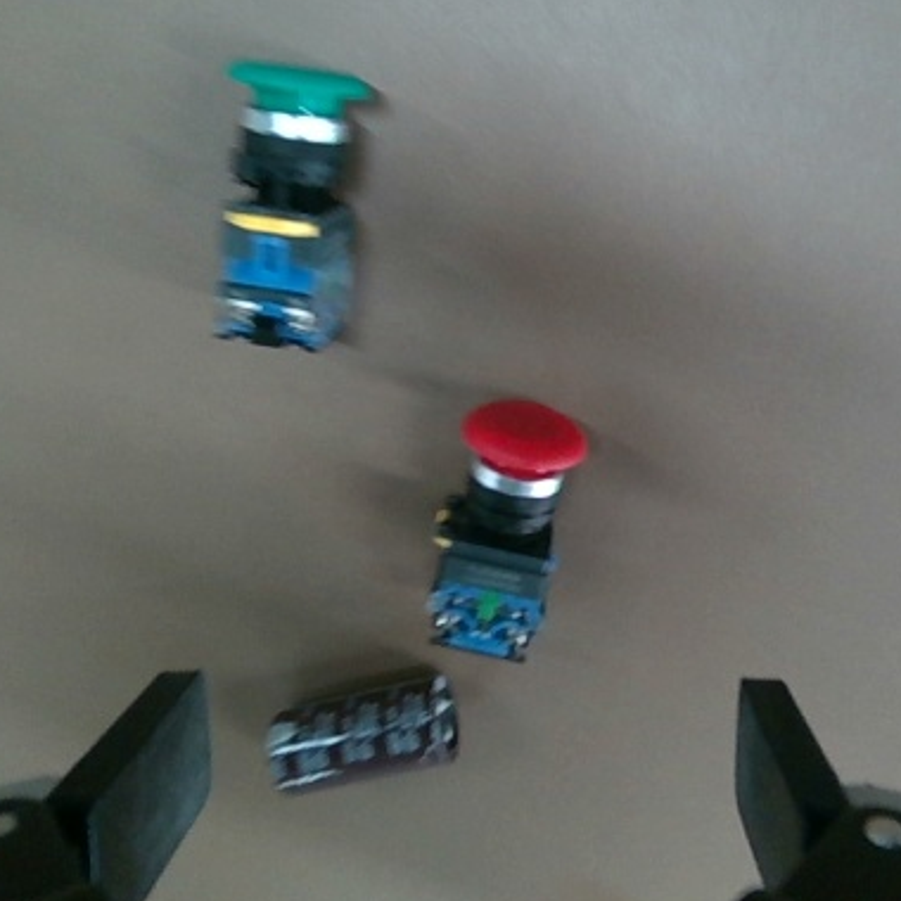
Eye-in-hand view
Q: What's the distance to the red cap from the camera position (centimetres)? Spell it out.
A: Twenty-eight centimetres.
